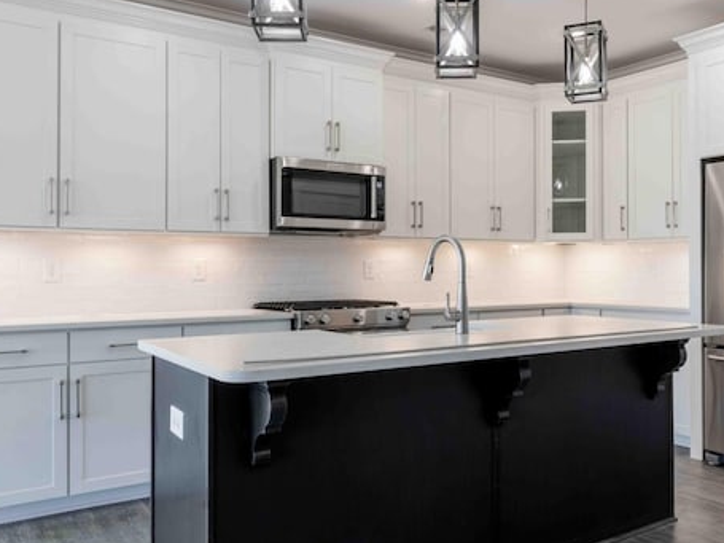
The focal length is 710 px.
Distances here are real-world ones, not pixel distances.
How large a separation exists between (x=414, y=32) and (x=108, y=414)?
307cm

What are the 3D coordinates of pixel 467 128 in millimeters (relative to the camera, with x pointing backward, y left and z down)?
(-5144, -768, -1046)

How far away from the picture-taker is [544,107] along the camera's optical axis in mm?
5430

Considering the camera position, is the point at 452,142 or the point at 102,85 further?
the point at 452,142

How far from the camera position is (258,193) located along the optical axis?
13.9 ft

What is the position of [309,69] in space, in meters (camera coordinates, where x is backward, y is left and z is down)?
(-4.36, 0.32, -1.23)

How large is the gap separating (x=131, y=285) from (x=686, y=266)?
12.4ft

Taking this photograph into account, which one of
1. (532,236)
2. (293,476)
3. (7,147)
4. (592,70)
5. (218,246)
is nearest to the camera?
(293,476)

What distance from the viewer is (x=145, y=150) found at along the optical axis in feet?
12.8

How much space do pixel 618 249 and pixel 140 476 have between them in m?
3.87

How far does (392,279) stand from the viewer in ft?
17.1

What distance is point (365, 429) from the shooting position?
236 cm

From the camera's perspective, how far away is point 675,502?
348 centimetres

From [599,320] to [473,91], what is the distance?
2.51 m

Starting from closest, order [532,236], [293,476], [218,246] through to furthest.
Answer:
1. [293,476]
2. [218,246]
3. [532,236]

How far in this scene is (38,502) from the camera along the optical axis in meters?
3.47

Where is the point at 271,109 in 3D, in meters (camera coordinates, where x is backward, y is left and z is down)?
(-4.26, 0.53, -0.96)

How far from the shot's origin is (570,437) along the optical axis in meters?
2.88

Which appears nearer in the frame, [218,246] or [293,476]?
[293,476]

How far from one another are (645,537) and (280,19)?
257 cm

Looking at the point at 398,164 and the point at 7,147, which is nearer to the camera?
the point at 7,147

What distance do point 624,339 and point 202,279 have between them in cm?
268

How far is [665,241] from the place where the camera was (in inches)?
195
